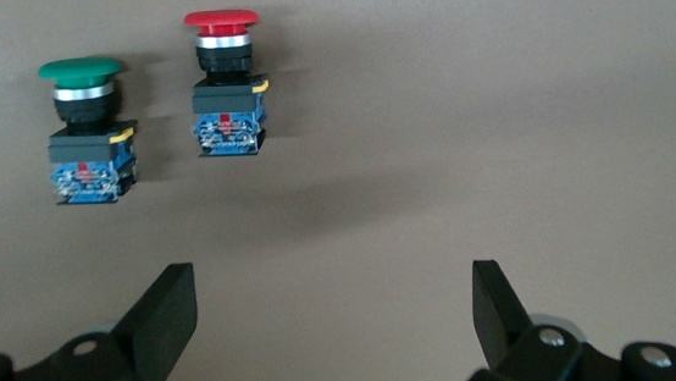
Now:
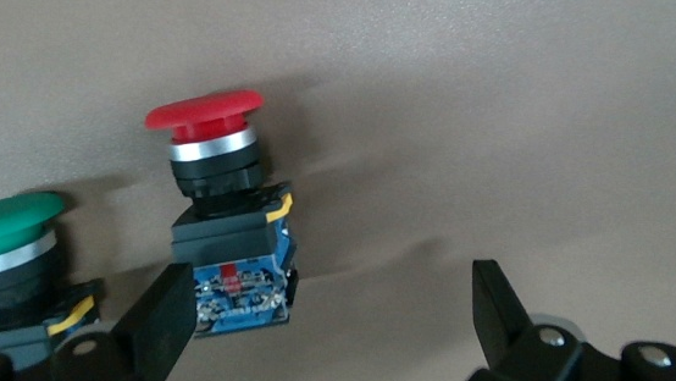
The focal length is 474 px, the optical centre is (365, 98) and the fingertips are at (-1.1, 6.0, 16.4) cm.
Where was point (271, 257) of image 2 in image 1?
[252, 114]
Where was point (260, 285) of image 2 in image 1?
[243, 129]
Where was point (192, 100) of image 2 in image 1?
[214, 11]
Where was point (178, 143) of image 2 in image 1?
[203, 36]
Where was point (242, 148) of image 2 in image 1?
[242, 45]
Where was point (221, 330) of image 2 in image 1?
[216, 153]
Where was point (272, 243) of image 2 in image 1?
[253, 106]
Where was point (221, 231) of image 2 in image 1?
[223, 93]
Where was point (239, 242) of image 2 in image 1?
[234, 102]
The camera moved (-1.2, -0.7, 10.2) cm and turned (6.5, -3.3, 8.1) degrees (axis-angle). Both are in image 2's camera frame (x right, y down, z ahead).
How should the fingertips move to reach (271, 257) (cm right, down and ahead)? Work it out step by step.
Match in image 1: (252, 114)
Lens distortion: small
With the camera's turn undone = (252, 114) rotated by (-6.5, 3.3, -8.1) degrees = (286, 182)
Disparity in y = 182 - 257 = -75 px
Pixels from centre = 182 - 98 = 84 px
Depth = (focal length * move down - pixels from centre * move ahead) / disparity = (474 * (-0.7) - 84 * 10.2) / (-75) = (-331.8 - 856.8) / (-75) = -1188.6 / (-75) = 15.8 cm
Right of the camera = (x - centre x) * depth / focal length = (271 - 365) * 15.8 / 474 = -3.1 cm
Down from the camera = (y - centre y) * depth / focal length = (257 - 98) * 15.8 / 474 = 5.3 cm
From the fingertips = (right, down, depth) - fingertips = (-3.1, 5.3, 15.8) - (-1.1, 6.0, 16.4) = (-2.0, -0.7, -0.6) cm
Between the fingers? maybe
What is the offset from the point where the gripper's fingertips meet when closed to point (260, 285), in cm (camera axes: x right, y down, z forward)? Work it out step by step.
Match in image 1: (243, 129)
Lens distortion: small
With the camera's turn undone = (243, 129) rotated by (-6.5, 3.3, -8.1) degrees = (279, 198)
Disparity in y = 198 - 285 = -87 px
Pixels from centre = 198 - 98 = 100 px
Depth = (focal length * move down - pixels from centre * move ahead) / disparity = (474 * (-0.7) - 100 * 10.2) / (-87) = (-331.8 - 1020) / (-87) = -1351.8 / (-87) = 15.5 cm
Right of the camera = (x - centre x) * depth / focal length = (260 - 365) * 15.5 / 474 = -3.4 cm
Down from the camera = (y - centre y) * depth / focal length = (285 - 98) * 15.5 / 474 = 6.1 cm
From the fingertips = (right, down, depth) - fingertips = (-3.4, 6.1, 15.5) - (-1.1, 6.0, 16.4) = (-2.3, 0.1, -0.9) cm
Between the fingers? maybe
